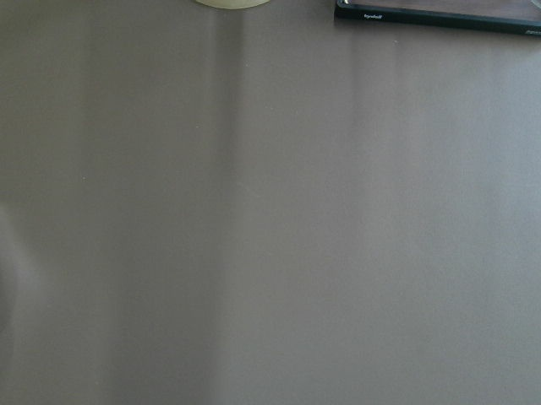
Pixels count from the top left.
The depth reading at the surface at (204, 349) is 33.8 centimetres.
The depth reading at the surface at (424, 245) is 34.2 centimetres.
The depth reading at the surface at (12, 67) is 35.2 centimetres.
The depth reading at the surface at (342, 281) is 34.1 centimetres.
